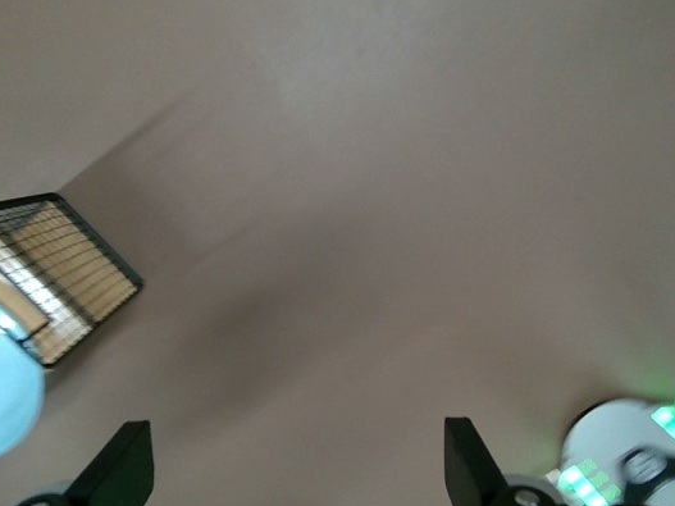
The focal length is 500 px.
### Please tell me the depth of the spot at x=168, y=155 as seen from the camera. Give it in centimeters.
60 centimeters.

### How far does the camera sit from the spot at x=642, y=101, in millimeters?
Somewhere near 615 millimeters.

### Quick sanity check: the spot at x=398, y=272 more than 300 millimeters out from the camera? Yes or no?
Yes

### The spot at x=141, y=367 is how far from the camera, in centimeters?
Depth: 66 centimeters.

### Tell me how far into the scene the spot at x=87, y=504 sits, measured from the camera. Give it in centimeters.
Around 11 centimeters.

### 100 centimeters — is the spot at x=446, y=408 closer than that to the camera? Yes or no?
Yes

